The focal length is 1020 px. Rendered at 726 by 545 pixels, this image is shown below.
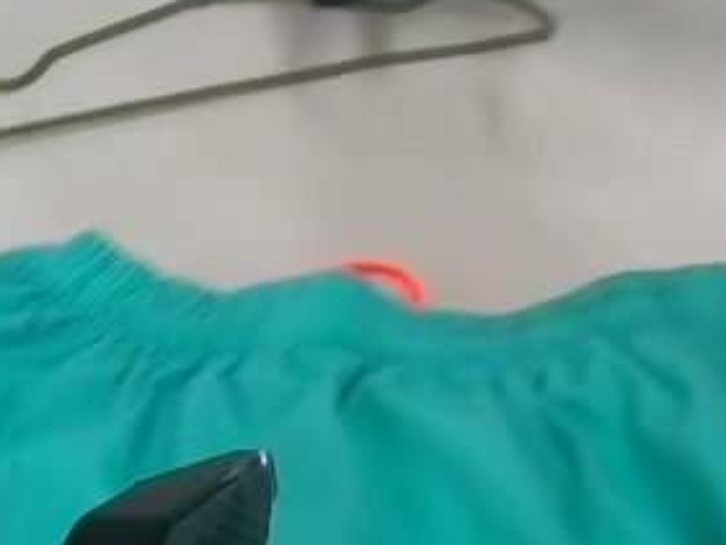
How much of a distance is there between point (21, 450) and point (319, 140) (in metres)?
0.171

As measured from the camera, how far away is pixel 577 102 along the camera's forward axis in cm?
38.0

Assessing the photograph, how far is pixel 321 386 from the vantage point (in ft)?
0.833

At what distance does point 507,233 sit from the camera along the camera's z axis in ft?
1.098

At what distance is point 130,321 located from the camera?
0.966 feet

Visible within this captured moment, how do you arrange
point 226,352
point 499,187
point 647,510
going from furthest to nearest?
1. point 499,187
2. point 226,352
3. point 647,510

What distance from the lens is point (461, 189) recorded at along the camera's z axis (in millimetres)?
353

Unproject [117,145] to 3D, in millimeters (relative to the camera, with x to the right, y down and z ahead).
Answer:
(-90, -46, 402)

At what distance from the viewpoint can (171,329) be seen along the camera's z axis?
292 mm

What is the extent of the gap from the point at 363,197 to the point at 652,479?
162 millimetres

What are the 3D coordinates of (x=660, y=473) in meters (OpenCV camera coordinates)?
(0.070, 0.047, 0.230)

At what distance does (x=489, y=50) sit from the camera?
0.411 meters

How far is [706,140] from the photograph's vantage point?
13.93 inches

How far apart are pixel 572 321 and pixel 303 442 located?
0.261 feet

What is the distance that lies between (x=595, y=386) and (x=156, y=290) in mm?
128

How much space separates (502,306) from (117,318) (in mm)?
111

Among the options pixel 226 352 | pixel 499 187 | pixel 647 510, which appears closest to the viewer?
pixel 647 510

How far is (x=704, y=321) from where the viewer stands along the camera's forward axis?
0.260 meters

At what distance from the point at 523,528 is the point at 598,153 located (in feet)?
0.572

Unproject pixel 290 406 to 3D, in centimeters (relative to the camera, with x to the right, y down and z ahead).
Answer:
(-1.7, 3.4, 25.5)

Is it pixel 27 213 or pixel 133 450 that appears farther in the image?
pixel 27 213

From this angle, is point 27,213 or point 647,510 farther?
point 27,213

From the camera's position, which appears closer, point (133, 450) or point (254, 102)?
point (133, 450)
